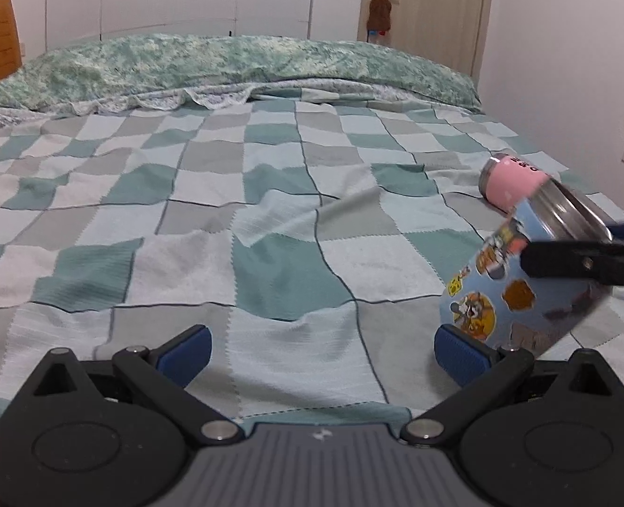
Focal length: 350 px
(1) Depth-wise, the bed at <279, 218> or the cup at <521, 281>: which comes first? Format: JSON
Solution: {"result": "cup"}
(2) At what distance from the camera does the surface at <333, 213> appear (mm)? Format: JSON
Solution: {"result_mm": 402}
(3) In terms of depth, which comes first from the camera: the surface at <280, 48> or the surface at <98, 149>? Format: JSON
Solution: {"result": "surface at <98, 149>"}
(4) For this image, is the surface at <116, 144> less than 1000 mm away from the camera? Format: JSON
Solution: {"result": true}
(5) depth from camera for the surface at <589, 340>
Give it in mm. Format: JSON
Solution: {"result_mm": 255}
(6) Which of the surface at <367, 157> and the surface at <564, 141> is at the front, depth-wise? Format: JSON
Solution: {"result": "surface at <367, 157>"}
